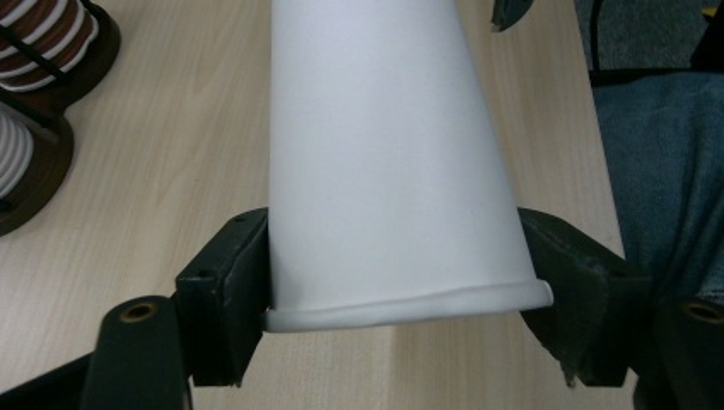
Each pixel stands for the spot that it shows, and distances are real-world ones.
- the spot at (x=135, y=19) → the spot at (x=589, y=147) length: 35.3 centimetres
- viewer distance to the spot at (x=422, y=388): 16.6 centimetres
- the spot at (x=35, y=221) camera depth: 24.3 centimetres
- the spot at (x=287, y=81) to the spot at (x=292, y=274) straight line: 4.5 centimetres
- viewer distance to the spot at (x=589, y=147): 19.5 centimetres
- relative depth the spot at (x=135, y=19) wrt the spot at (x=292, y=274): 23.5 centimetres
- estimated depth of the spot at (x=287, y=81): 8.6 centimetres
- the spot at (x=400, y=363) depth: 17.2 centimetres
